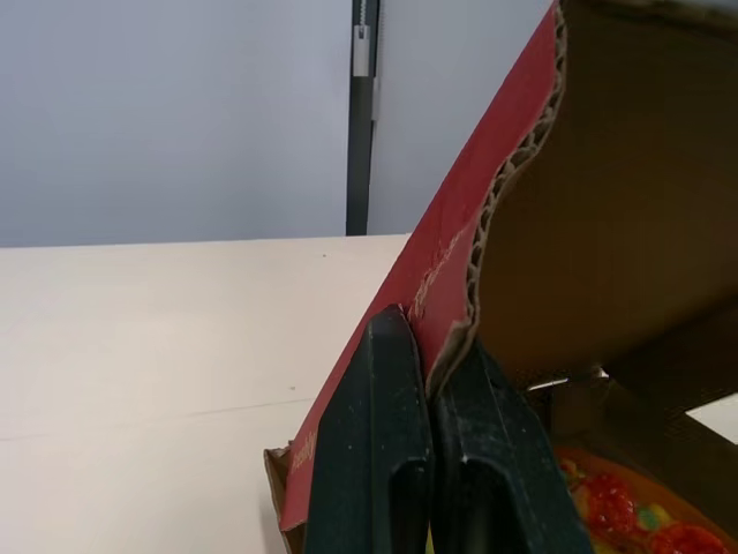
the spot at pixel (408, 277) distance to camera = 3.8 inches
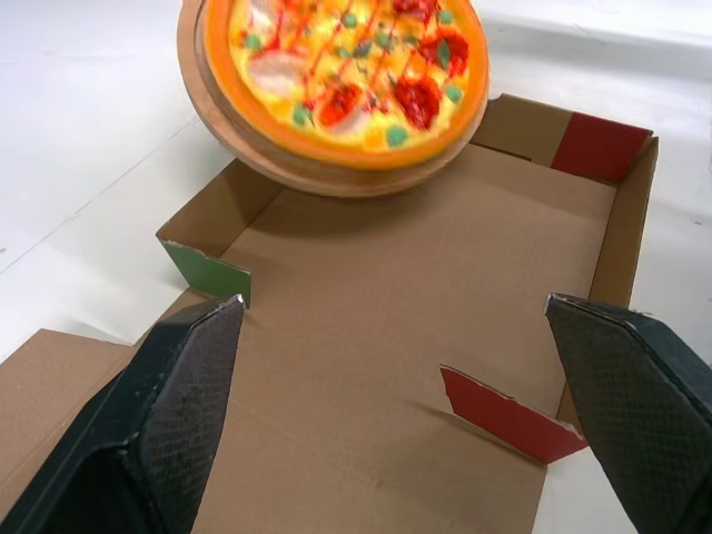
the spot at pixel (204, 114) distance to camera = 8.9 inches
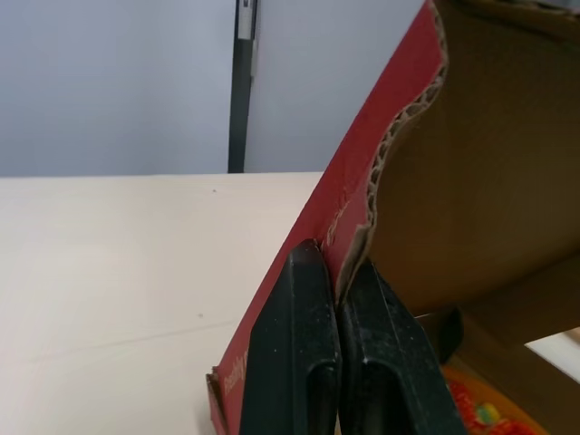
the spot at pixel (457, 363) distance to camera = 12.0 inches
